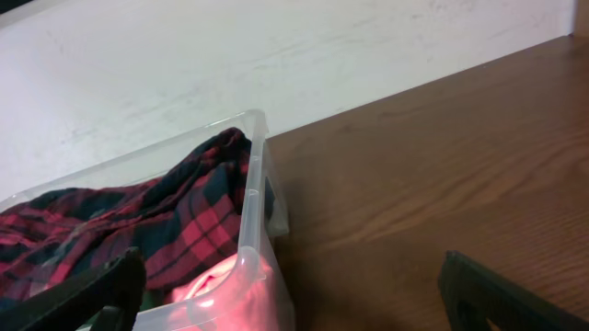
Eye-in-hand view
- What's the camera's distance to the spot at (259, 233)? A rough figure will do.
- Roughly 19 cm
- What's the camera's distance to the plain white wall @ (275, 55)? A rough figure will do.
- Roughly 55 cm
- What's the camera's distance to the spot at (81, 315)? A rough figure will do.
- Roughly 7 cm
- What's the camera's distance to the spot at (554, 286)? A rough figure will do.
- Roughly 22 cm
